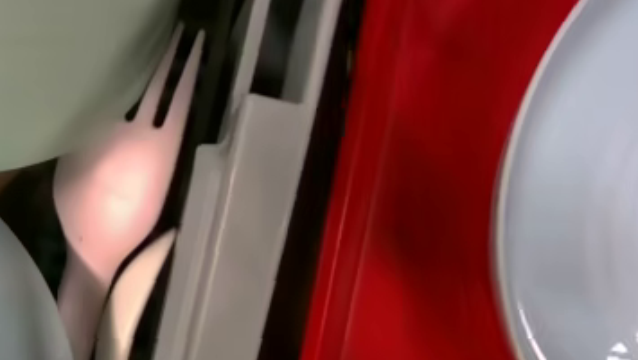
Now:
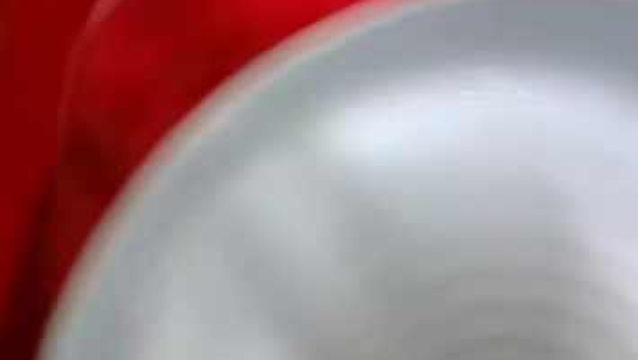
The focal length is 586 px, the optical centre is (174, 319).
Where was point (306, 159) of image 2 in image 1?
out of view
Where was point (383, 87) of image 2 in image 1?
out of view
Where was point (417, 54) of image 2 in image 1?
out of view
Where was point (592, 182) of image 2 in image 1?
out of view
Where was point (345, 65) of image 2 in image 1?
out of view
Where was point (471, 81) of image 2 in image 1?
out of view
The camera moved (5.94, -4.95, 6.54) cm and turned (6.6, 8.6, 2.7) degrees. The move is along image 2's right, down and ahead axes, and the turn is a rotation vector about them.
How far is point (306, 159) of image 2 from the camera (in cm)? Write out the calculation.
Same point in image 1: out of view, so can't triangulate
Depth ≈ 11.6 cm
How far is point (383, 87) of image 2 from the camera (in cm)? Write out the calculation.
Same point in image 1: out of view, so can't triangulate
Depth ≈ 11.6 cm
